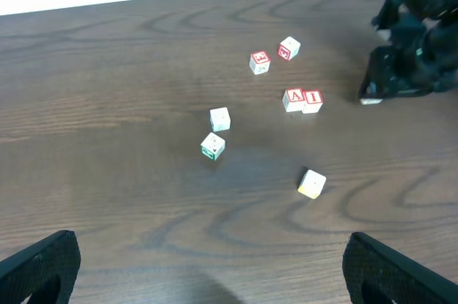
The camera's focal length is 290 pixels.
the plain pale block at column 310, row 188 left/right from fingers: 15.8 cm to the right
jaw tips to the plain pale block at column 310, row 188 forward along the gripper's pointing direction: 30.3 cm
